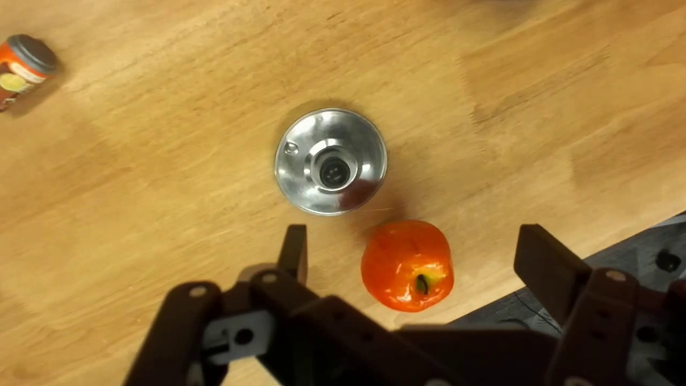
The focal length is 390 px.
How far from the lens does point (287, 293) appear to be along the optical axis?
0.106m

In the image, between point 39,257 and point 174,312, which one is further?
point 39,257

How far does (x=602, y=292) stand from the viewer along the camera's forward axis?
0.105 m

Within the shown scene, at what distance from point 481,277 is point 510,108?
0.177 metres

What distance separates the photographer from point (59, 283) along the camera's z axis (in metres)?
0.334

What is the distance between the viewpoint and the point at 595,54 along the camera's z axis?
1.086ft

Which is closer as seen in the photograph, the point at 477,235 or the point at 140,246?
the point at 140,246

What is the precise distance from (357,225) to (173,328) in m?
0.273

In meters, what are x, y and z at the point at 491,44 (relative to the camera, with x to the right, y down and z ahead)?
(0.117, -0.120, 0.313)

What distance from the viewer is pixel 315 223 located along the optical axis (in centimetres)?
35.0

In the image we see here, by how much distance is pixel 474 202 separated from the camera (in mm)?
370

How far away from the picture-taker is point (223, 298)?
4.32 inches

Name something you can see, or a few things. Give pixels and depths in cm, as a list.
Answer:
- small orange container (24, 70): 24.4 cm

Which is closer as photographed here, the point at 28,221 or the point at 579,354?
the point at 579,354

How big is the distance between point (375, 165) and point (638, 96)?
24.8 cm

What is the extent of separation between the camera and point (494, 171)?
1.183 ft

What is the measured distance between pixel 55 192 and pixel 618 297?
1.171 ft

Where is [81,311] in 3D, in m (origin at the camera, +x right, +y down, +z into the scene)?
(-0.231, 0.103, 0.348)
